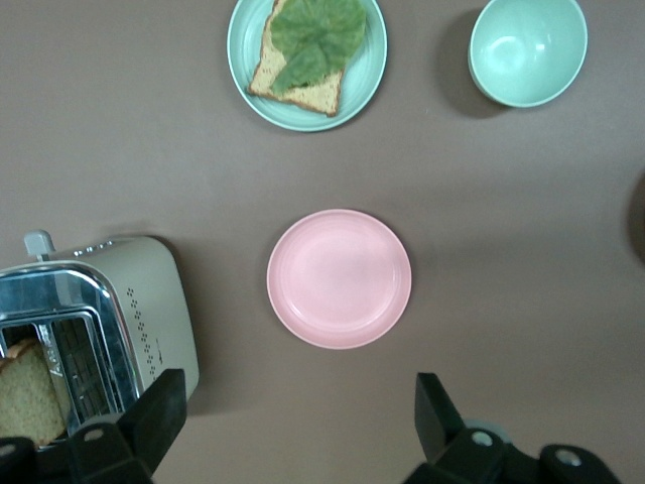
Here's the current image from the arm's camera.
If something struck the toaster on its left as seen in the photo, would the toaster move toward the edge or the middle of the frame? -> the middle
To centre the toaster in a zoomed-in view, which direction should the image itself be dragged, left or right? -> right
